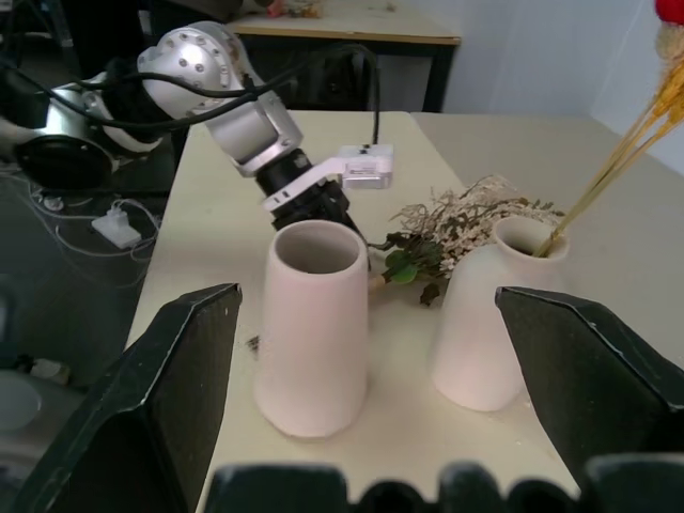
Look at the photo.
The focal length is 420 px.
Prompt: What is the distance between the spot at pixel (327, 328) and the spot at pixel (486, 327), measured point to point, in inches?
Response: 4.2 inches.

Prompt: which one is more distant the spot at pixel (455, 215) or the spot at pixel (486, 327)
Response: The spot at pixel (455, 215).

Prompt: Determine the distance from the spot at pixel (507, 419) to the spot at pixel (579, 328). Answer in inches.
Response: 11.6 inches.

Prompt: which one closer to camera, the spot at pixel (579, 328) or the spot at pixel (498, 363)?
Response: The spot at pixel (579, 328).

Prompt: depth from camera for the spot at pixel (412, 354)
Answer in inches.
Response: 14.3 inches.

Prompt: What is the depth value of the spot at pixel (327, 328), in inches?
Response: 9.6 inches.

